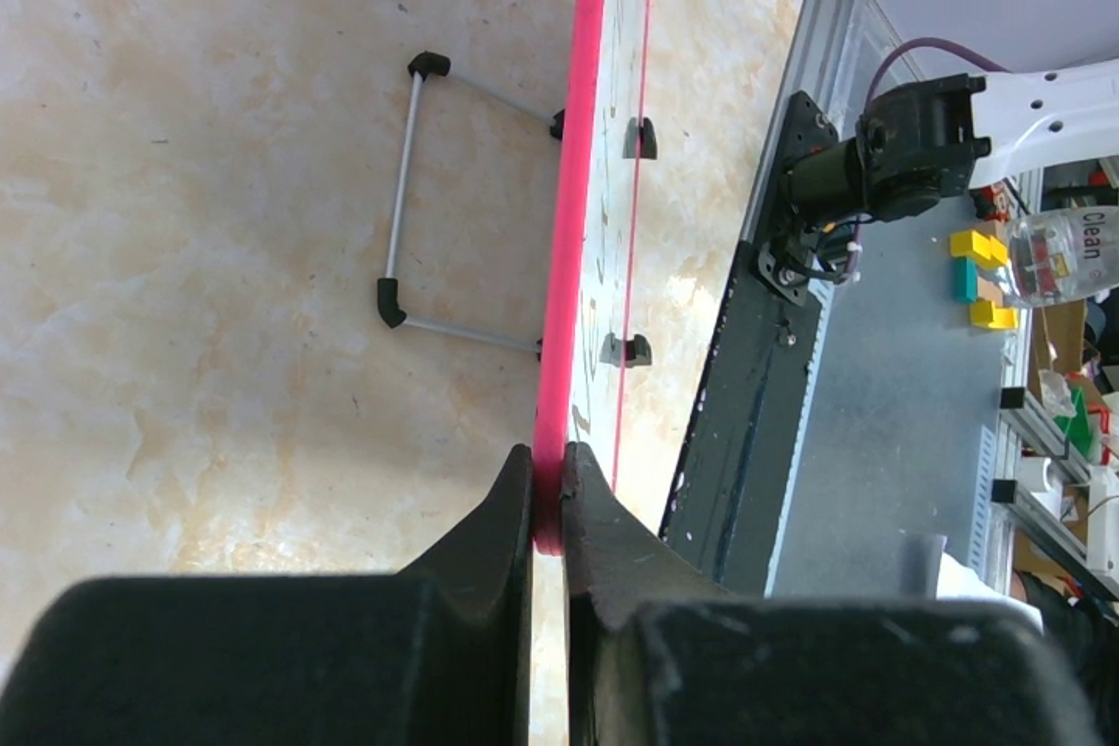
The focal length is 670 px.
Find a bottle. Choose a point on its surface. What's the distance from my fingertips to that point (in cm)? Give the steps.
Where the fingertips would meet: at (552, 461), depth: about 14.9 cm
Bottle: at (1074, 255), depth: about 80.9 cm
Ahead = object depth - fingertip depth = 80.9 - 14.9 = 66.0 cm
Right of the fingertips: about 63.7 cm
Down from the fingertips: about -16.3 cm
Total distance = sqrt(ahead^2 + right^2 + down^2) = sqrt(66.0^2 + 63.7^2 + (-16.3)^2) = 93.2 cm
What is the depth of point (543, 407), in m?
0.135
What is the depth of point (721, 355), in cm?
51.6
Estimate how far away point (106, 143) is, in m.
0.279
